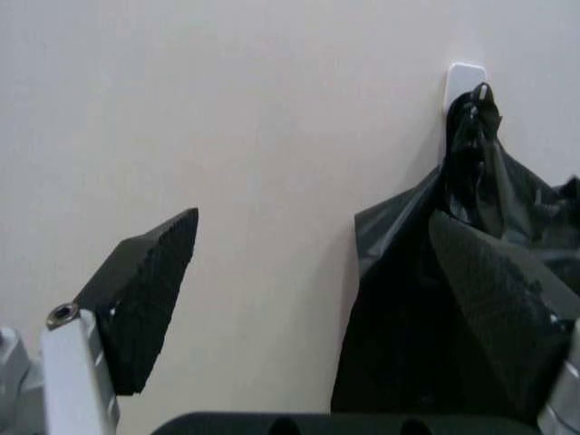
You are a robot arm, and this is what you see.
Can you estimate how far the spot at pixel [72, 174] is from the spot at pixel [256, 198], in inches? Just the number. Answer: 9.3
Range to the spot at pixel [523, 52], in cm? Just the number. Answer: 38.1
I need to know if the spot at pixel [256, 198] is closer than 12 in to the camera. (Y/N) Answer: N
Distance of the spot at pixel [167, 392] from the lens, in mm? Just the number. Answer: 397
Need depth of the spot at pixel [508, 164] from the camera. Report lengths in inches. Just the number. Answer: 13.2
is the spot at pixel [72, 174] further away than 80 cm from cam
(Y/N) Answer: N
